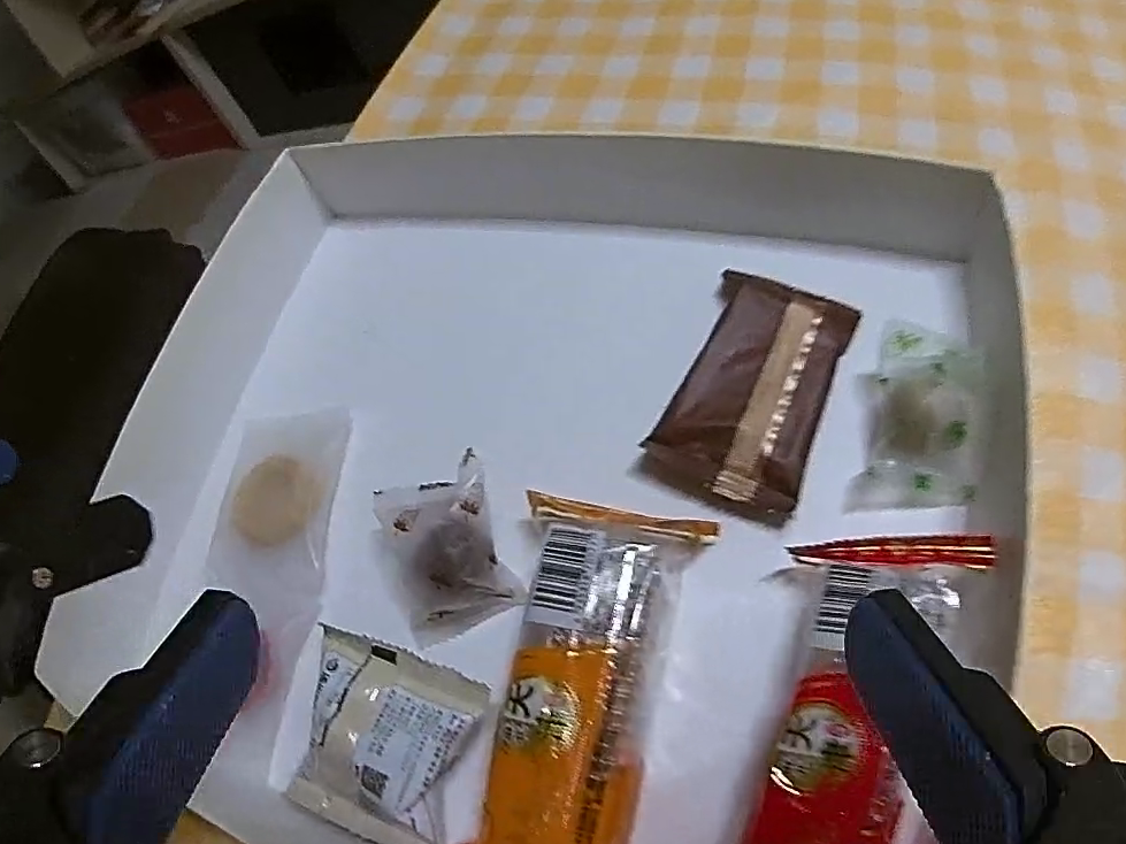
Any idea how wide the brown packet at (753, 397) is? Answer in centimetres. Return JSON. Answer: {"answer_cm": 4.9}
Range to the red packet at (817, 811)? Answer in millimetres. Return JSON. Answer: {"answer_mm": 151}
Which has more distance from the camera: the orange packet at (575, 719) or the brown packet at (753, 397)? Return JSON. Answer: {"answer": "brown packet"}
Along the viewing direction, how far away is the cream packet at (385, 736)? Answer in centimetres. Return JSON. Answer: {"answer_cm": 19.7}
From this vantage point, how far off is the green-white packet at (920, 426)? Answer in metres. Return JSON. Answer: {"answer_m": 0.202}
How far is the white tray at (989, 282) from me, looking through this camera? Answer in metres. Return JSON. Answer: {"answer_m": 0.212}
